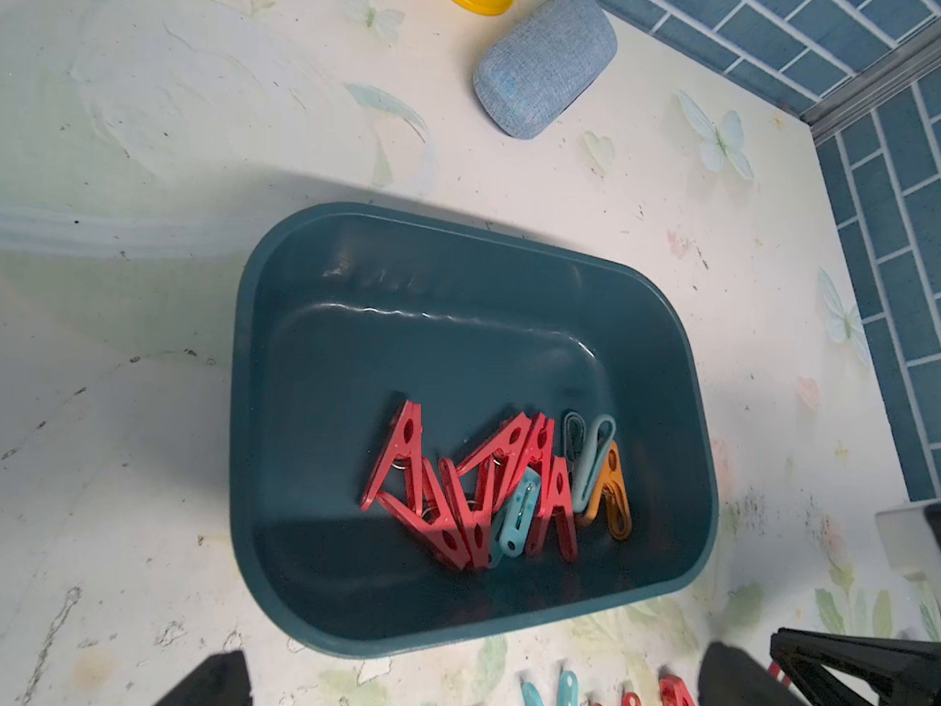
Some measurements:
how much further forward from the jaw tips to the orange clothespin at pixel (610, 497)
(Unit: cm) 18 centimeters
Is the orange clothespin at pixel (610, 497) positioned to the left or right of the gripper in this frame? Right
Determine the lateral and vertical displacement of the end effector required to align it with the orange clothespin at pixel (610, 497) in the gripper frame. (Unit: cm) 9 centimeters to the right, then 11 centimeters down
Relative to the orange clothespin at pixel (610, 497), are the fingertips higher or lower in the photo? Lower
